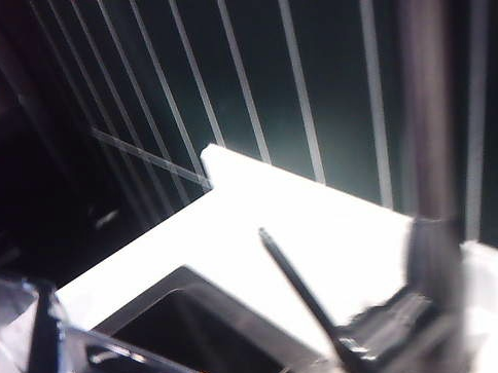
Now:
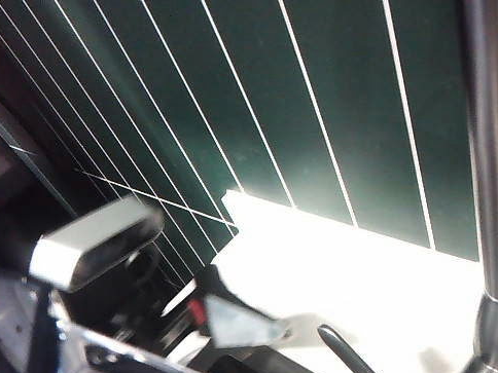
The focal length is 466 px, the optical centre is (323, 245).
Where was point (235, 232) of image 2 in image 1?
[210, 188]
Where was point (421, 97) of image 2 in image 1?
[386, 45]
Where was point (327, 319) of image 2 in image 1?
hidden
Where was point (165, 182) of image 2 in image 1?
[152, 135]
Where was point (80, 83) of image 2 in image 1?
[85, 27]
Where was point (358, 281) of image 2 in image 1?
[318, 240]
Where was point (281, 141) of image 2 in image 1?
[261, 91]
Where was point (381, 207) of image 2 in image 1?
[345, 162]
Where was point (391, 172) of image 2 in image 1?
[356, 124]
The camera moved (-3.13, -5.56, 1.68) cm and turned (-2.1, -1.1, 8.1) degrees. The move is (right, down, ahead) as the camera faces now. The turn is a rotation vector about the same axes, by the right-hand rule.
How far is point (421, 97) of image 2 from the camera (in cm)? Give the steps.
Same point in image 1: (386, 45)
Lens distortion: small
Without the rotation = (386, 45) rotated by (2.1, 1.1, -8.1) degrees = (366, 16)
Parallax in y = 16 − 97 = -81 px
Pixels from centre = 16 − 245 = -229 px
Depth = (focal length × move down − pixels from centre × move ahead) / parallax = (466 × (-5.56) − (-229) × 1.68) / (-81) = (-2590.96 − (-384.72)) / (-81) = -2206.24 / (-81) = 27.2 cm
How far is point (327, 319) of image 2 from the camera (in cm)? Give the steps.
Same point in image 1: hidden, so can't triangulate
Depth by eye ≈ 42.9 cm
